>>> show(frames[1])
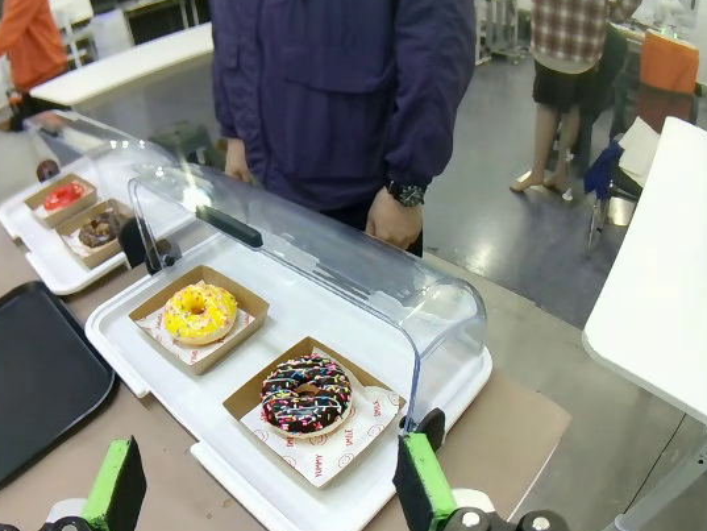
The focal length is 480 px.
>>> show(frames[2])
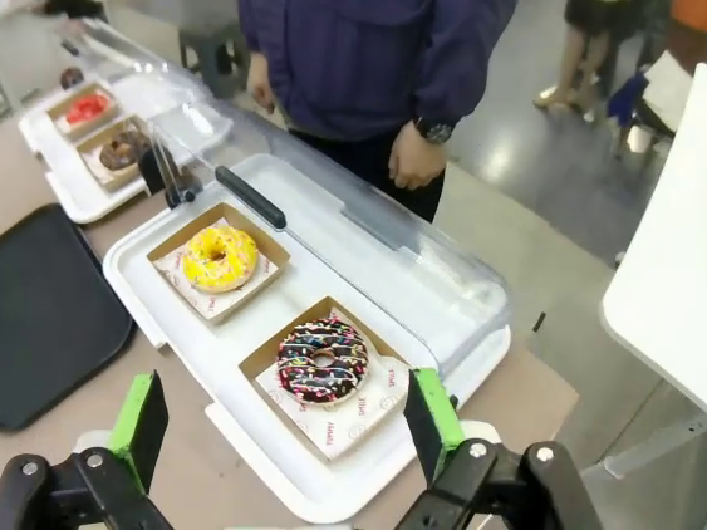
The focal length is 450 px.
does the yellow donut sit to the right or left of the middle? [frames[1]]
left

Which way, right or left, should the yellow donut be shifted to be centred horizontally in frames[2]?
right

